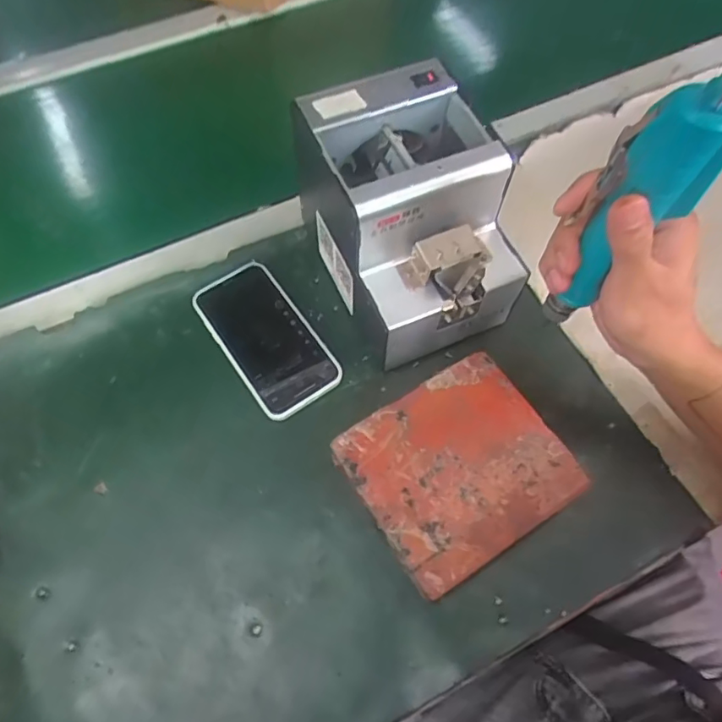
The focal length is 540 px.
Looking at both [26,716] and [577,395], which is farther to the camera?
[577,395]

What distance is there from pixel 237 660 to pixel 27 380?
28.9 cm

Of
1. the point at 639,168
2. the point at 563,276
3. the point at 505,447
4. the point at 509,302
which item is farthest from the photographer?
the point at 509,302

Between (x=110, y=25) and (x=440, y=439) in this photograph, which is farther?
(x=110, y=25)

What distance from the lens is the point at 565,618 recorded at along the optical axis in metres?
0.39

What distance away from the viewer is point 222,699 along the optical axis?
0.37m

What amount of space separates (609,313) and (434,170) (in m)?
0.15

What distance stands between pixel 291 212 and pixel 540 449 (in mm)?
326

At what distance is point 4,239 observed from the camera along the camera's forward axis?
21.08 inches

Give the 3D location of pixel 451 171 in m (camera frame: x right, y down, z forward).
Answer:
(0.064, -0.134, 0.384)

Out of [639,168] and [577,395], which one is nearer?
[639,168]

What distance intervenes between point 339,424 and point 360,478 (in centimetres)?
6.8

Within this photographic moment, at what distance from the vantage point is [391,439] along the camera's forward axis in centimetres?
40.2

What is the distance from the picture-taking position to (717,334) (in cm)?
48.6

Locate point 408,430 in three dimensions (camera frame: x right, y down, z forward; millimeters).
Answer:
(36, 52, 405)

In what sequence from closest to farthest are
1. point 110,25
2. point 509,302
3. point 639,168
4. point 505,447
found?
point 639,168 < point 505,447 < point 509,302 < point 110,25

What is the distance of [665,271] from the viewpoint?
32.9 centimetres

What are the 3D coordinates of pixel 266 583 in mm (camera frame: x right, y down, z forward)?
(-69, 162, 395)

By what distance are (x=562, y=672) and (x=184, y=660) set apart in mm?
328

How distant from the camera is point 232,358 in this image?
1.528 ft

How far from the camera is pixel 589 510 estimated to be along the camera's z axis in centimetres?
42.4

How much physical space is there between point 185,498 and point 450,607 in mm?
212

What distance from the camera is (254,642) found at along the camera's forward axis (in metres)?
0.38
